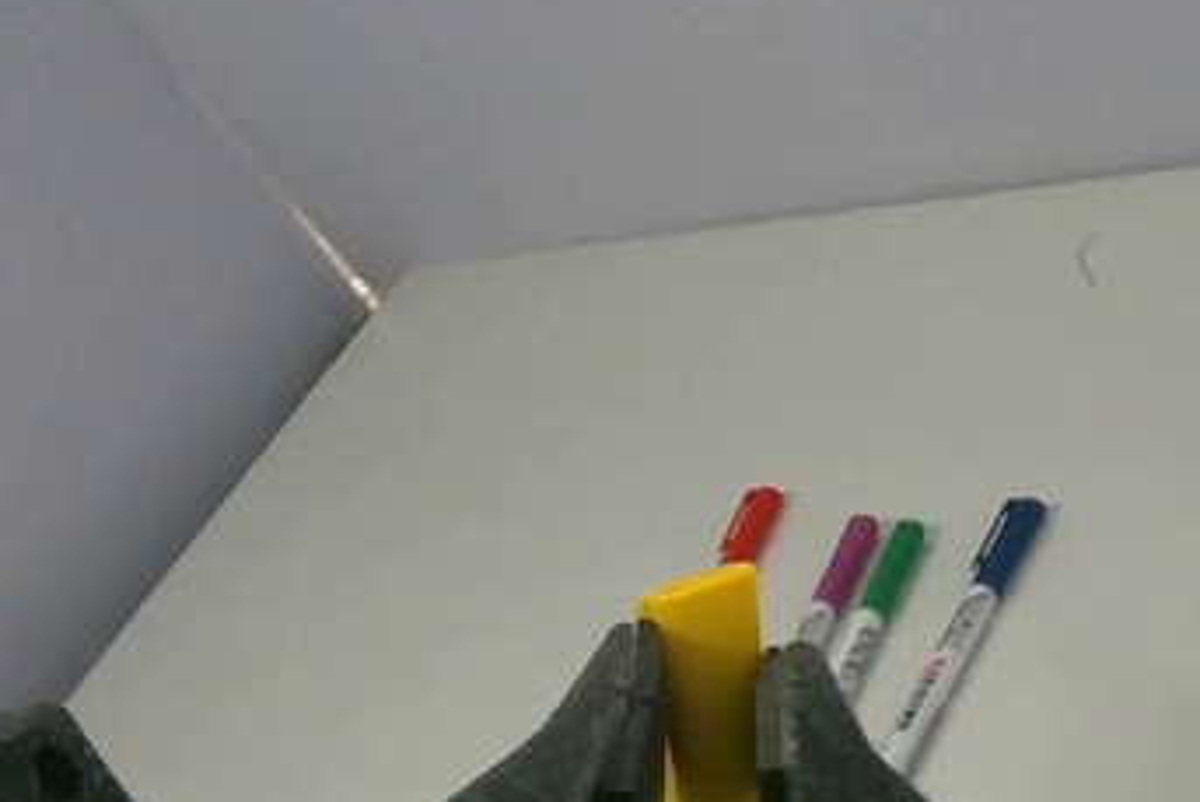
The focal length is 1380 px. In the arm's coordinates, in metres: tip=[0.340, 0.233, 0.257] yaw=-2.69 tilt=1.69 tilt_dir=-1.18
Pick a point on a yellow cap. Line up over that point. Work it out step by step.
Yellow cap: at (704, 618)
Going straight down, the gripper lands at: (753, 656)
Offset right in the image ≈ -0.001 m
Offset up in the image ≈ -0.002 m
Image right, in the arm's axes = (cos(yaw), sin(yaw)) = (cos(-2.69), sin(-2.69)) = (-0.900, -0.436)
Image up, in the arm's axes = (-sin(yaw), cos(yaw)) = (0.436, -0.900)
Move = offset right × image right + offset up × image up = -0.001 × (-0.900, -0.436) + (-0.002) × (0.436, -0.900) = (0.000, 0.002) m
Target = tip + move = (0.340, 0.233) + (0.000, 0.002) = (0.340, 0.235) m
Distance to move = √(0.000² + 0.002²) = 0.002 m
Lined up before moving (within 0.02 m)? 0.002 < 0.02, so yes
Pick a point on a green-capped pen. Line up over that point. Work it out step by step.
Green-capped pen: at (890, 572)
Going straight down, the gripper lands at: (753, 656)
Offset right in the image ≈ -0.071 m, ignoring height (the point only appears right of the landing spot because of the viewpoint)
Offset up in the image ≈ 0.255 m
Image right, in the arm's axes = (cos(yaw), sin(yaw)) = (cos(-2.69), sin(-2.69)) = (-0.900, -0.436)
Image up, in the arm's axes = (-sin(yaw), cos(yaw)) = (0.436, -0.900)
Move = offset right × image right + offset up × image up = -0.071 × (-0.900, -0.436) + 0.255 × (0.436, -0.900) = (0.175, -0.199) m
Target = tip + move = (0.340, 0.233) + (0.175, -0.199) = (0.515, 0.034) m
Distance to move = √(0.175² + (-0.199)²) = 0.265 m
Lined up before moving (within 0.02 m)? 0.265 ≥ 0.02, so no
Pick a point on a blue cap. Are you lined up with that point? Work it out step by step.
Blue cap: at (1016, 527)
Going straight down, the gripper lands at: (753, 656)
Offset right in the image ≈ -0.022 m, ignoring height (the point only appears right of the landing spot because of the viewpoint)
Offset up in the image ≈ 0.255 m
Image right, in the arm's axes = (cos(yaw), sin(yaw)) = (cos(-2.69), sin(-2.69)) = (-0.900, -0.436)
Image up, in the arm's axes = (-sin(yaw), cos(yaw)) = (0.436, -0.900)
Move = offset right × image right + offset up × image up = -0.022 × (-0.900, -0.436) + 0.255 × (0.436, -0.900) = (0.131, -0.220) m
Target = tip + move = (0.340, 0.233) + (0.131, -0.220) = (0.471, 0.013) m
Distance to move = √(0.131² + (-0.220)²) = 0.256 m
Lined up (within 0.02 m)? 0.256 ≥ 0.02, so no
